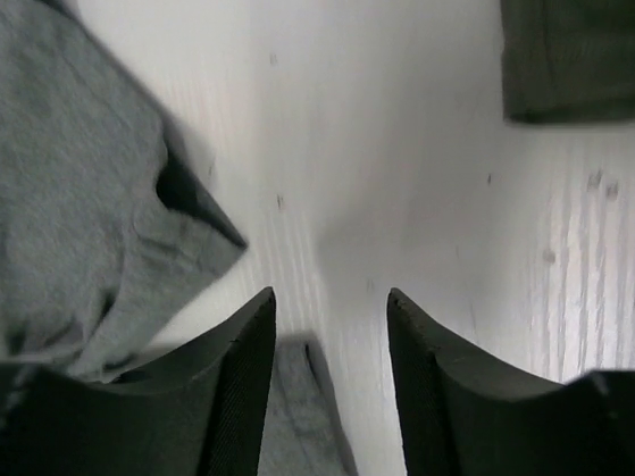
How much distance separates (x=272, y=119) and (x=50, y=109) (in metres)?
0.090

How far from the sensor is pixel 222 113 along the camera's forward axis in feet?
0.539

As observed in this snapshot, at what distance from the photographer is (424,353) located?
0.284 ft

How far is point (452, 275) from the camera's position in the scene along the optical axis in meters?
0.148

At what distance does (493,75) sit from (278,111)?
0.071 metres

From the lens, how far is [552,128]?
12.7 cm

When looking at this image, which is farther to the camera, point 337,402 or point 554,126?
point 337,402

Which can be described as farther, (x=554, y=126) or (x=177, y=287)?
(x=177, y=287)

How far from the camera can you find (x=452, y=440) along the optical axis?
6.6 cm

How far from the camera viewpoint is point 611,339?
135mm

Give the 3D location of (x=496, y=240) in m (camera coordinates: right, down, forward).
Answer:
(0.057, 0.000, 0.140)

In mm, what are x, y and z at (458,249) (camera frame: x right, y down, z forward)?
(46, 3, 145)

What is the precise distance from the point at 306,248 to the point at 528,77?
0.091 m

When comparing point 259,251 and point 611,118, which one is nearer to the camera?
point 611,118

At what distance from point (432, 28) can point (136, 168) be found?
11.5cm

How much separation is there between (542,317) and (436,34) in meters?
0.095

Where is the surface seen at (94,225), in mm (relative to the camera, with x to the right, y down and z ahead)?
(-89, -6, 178)

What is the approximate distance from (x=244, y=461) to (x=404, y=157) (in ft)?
0.327

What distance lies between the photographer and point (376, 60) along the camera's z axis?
0.459 feet

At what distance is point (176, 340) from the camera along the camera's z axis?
7.72 inches

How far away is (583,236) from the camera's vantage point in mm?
131
